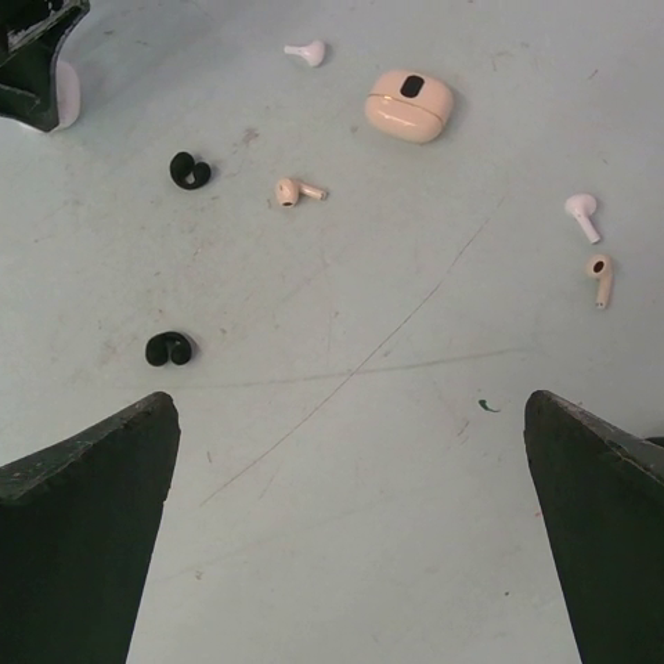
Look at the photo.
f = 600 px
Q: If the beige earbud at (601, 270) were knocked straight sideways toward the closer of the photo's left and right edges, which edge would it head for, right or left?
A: right
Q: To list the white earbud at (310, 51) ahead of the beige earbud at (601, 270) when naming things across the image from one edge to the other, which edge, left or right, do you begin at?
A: left
